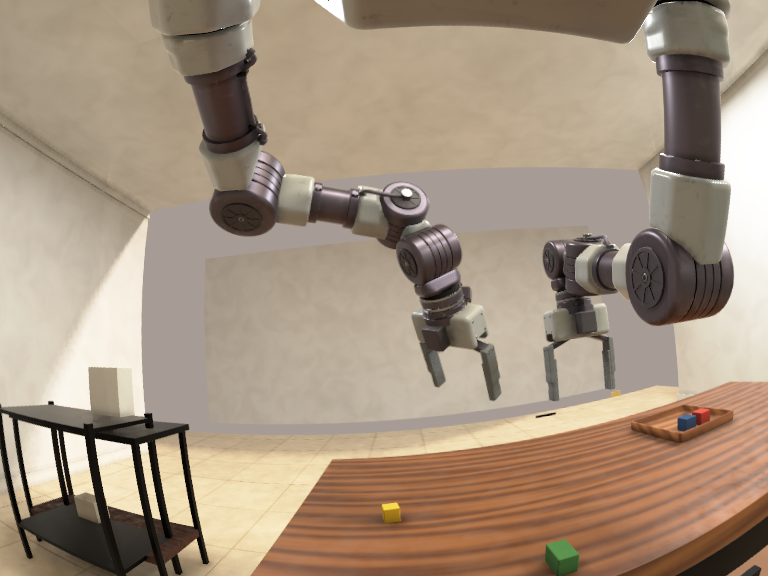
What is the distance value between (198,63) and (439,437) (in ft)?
14.570

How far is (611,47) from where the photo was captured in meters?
1.904

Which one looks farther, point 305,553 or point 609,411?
point 609,411

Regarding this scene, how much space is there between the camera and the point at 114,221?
10.874 feet

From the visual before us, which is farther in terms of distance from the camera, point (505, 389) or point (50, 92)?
point (505, 389)

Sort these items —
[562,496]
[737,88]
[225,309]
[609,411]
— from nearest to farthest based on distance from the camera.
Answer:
[562,496] < [737,88] < [609,411] < [225,309]

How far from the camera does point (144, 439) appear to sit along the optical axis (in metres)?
1.150

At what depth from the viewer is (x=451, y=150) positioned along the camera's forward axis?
349.5 cm

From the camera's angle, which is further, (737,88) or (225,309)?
(225,309)

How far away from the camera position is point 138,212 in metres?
3.761

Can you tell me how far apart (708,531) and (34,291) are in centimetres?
396.6

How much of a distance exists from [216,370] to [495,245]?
17.791 feet

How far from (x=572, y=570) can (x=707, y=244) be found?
38.2 cm

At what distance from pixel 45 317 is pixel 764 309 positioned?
654.0 centimetres

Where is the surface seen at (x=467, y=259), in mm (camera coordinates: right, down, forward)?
(1426, -487, 6056)

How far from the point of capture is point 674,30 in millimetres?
174

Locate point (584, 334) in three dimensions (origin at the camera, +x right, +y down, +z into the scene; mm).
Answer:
(332, 77, 534)

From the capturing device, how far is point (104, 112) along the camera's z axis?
2.089 metres

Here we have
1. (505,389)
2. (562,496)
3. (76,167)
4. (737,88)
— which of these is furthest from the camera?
(505,389)

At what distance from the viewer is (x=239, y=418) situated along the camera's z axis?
572.6 centimetres

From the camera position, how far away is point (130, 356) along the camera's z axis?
345.7 centimetres

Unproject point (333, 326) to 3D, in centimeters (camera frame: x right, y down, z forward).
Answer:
(-83.9, 64.0, 595.3)

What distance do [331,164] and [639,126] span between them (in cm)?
333.7
